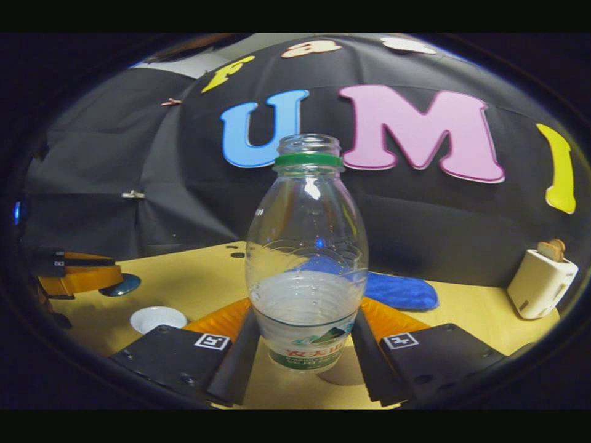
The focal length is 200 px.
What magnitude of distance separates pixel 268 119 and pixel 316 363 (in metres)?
0.766

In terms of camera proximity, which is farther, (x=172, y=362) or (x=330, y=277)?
(x=330, y=277)

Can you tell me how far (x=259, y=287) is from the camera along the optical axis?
0.097 metres

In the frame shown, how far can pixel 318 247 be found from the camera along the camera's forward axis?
0.089m

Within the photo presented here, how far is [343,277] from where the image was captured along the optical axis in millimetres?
91

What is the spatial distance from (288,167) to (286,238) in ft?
0.127

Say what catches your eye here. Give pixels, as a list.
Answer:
- water bottle [306, 258]
- white teacup [157, 318]
- round coaster [340, 372]

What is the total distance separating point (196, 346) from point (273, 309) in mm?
45

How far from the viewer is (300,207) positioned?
0.092 m

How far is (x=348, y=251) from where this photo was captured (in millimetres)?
91

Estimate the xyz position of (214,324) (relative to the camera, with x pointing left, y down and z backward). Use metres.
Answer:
(0.047, 0.065, -0.094)

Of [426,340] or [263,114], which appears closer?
[426,340]

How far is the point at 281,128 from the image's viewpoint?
25.22 inches

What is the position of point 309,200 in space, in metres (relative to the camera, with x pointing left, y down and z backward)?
(-0.006, -0.011, -0.092)

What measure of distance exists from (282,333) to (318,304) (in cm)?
3.0

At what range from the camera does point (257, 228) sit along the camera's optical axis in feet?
0.325

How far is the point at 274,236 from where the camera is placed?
9.3cm

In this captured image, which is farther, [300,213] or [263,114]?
[263,114]
